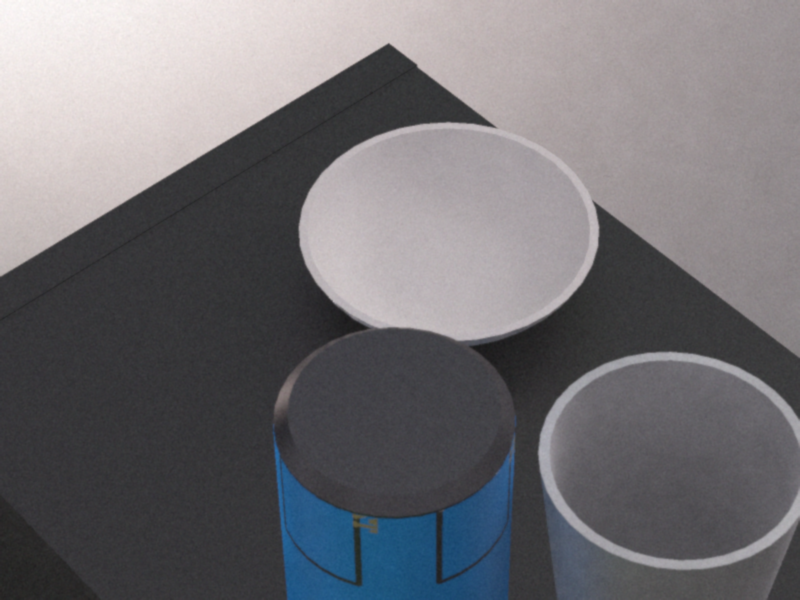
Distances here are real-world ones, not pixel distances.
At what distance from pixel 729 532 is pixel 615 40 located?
24.12 inches

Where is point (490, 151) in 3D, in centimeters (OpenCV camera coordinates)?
(3.3, -5.4, 83.8)

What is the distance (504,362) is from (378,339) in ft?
0.522

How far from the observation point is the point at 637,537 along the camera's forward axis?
2.340 ft

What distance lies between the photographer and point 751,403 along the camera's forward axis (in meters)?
0.661

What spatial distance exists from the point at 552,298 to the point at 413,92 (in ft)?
0.421

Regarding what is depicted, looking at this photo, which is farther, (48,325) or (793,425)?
(48,325)

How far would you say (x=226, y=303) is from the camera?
81.4cm

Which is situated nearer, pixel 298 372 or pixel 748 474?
pixel 298 372

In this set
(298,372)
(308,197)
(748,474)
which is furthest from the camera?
(308,197)

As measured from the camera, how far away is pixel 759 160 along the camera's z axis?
4.322 ft

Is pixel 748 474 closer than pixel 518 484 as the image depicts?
Yes

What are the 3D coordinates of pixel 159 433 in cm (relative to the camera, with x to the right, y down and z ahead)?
(-8.1, 4.5, 77.5)

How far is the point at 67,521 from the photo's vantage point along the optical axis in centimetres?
75.1

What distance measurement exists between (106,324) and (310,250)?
77mm

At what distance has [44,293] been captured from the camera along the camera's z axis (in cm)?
81.7

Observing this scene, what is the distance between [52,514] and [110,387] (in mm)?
55

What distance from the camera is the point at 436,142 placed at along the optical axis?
0.839 m

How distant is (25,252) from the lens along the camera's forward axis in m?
1.498

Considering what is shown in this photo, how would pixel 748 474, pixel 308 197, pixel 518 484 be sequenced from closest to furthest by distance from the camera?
pixel 748 474
pixel 518 484
pixel 308 197

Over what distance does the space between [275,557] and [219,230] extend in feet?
0.482

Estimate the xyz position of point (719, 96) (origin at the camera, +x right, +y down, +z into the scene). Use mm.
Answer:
(178, -114, 1287)

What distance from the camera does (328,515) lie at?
24.17 inches
